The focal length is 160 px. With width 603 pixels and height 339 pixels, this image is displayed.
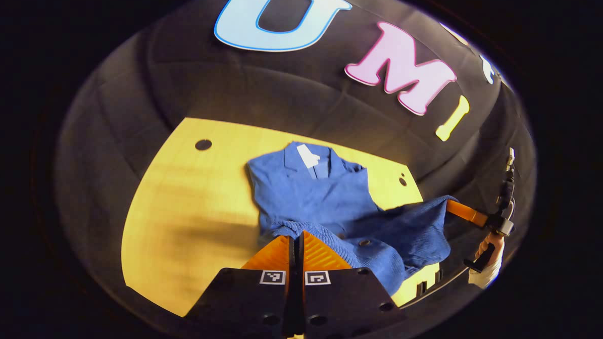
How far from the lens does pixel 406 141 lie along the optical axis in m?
0.610

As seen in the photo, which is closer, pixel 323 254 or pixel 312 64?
pixel 323 254

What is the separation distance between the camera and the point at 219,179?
425 millimetres

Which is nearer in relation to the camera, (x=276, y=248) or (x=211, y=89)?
(x=276, y=248)

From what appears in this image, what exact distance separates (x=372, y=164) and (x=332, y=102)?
375 mm

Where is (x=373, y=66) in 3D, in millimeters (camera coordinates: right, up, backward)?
(225, 367, -366)

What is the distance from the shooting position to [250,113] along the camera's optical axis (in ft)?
1.730

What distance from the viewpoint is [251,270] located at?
0.078 m

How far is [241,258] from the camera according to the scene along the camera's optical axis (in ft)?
1.021

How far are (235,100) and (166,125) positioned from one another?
34.0 centimetres

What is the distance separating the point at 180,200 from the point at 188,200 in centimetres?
2.7

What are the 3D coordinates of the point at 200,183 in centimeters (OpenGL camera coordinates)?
(-29.0, -4.2, -39.7)

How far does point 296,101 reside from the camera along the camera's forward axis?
49.5 centimetres

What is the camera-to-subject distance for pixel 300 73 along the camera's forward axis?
0.397 m

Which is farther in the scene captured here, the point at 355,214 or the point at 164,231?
the point at 355,214

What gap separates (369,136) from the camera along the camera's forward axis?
616 millimetres

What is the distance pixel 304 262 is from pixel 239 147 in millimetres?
496
